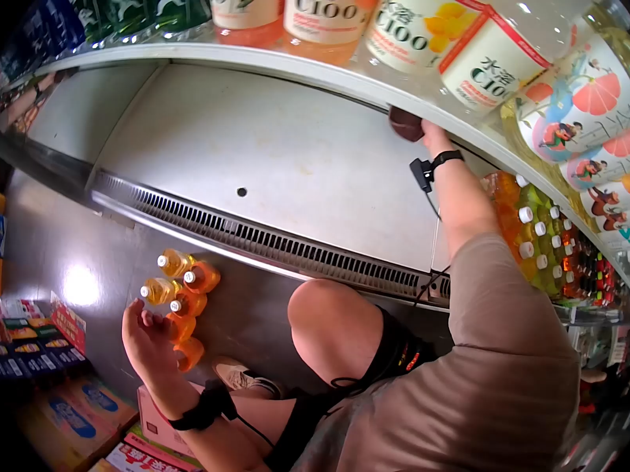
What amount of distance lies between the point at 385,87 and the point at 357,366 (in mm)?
433

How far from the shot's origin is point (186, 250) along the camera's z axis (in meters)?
0.820

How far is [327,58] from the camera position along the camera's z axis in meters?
0.157

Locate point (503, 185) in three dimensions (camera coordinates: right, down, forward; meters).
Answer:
(0.421, -0.109, 0.414)

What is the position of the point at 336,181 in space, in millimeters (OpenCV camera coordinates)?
(47, -120, 524)

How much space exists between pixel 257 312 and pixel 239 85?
71.6cm

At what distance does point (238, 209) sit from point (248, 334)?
0.512 m

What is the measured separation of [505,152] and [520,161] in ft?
0.082

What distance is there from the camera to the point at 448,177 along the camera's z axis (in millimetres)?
375

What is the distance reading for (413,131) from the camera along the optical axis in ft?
1.596

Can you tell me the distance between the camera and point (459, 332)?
0.216 meters

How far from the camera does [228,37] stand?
0.147 meters

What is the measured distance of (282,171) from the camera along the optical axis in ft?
1.681

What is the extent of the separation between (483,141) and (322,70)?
15.0 centimetres

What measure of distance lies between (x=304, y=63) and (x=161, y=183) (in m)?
0.536

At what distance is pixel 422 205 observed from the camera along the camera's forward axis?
55.2cm

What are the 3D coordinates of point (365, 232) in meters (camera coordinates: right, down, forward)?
(0.109, -0.007, 0.514)

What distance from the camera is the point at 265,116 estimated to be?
0.536 m
